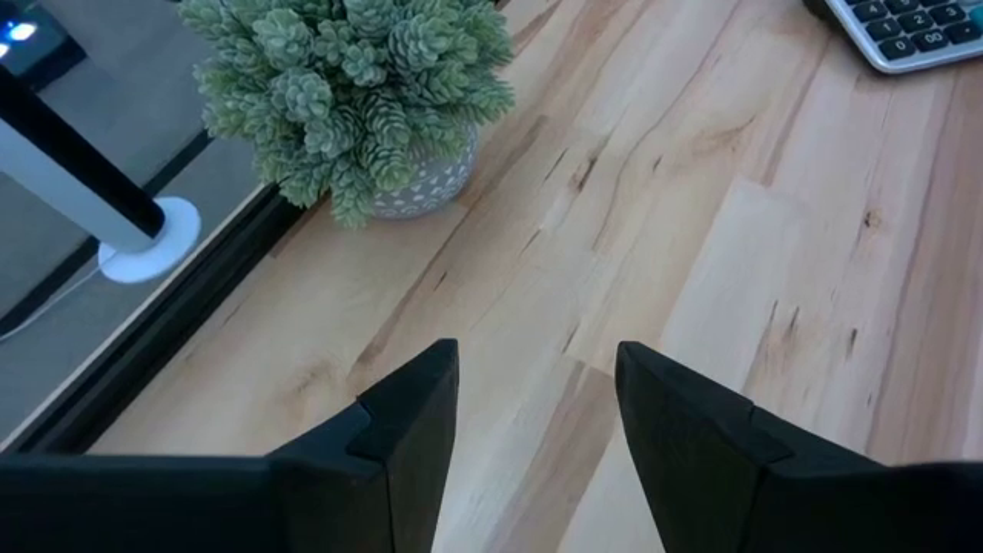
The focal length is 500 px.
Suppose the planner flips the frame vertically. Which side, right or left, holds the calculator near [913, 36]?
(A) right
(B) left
A
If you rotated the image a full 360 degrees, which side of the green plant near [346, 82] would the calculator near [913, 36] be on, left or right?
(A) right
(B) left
A
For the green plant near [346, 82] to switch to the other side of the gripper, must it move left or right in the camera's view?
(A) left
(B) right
B
